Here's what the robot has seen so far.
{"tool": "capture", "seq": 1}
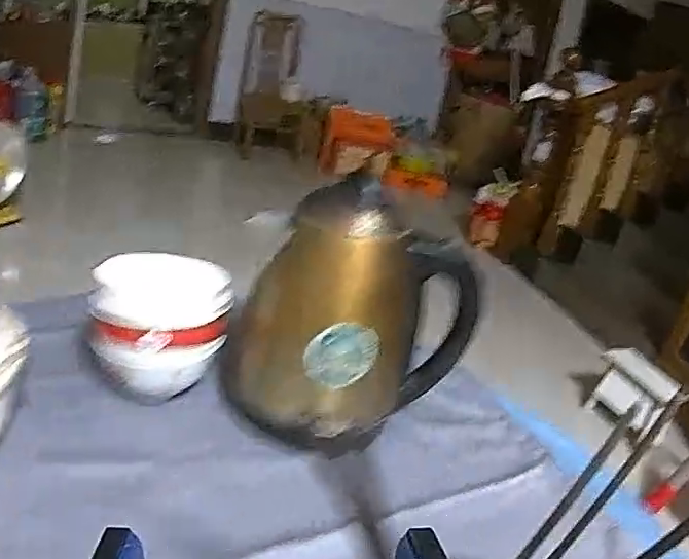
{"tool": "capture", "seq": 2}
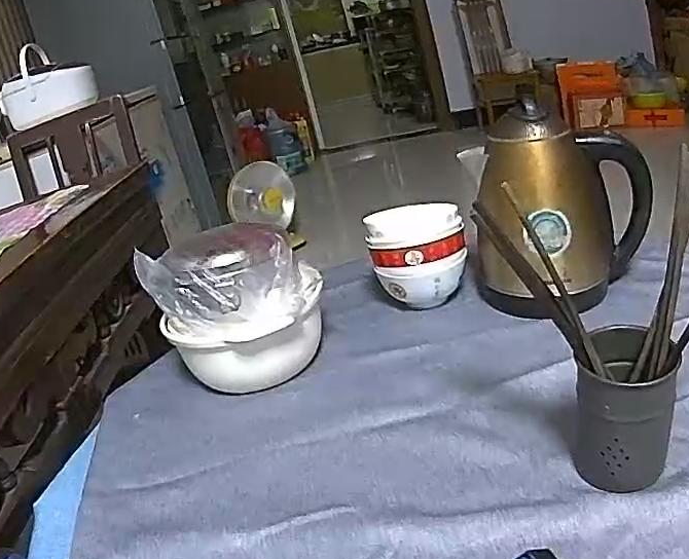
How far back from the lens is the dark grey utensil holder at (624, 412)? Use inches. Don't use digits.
Sixteen inches.

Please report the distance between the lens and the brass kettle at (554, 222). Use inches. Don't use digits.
Twenty-five inches.

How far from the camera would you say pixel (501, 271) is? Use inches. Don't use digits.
Twenty-seven inches.

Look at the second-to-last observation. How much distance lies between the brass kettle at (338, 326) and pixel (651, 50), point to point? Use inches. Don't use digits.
Two hundred thirty-four inches.

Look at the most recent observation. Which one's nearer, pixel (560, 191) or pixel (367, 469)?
Pixel (367, 469).

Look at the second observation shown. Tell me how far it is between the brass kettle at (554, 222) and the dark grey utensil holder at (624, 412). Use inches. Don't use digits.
Eleven inches.

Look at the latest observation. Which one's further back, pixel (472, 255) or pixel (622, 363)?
Pixel (472, 255).

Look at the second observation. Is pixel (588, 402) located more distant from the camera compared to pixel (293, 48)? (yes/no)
No.

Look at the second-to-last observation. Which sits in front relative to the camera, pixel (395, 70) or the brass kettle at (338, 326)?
The brass kettle at (338, 326).

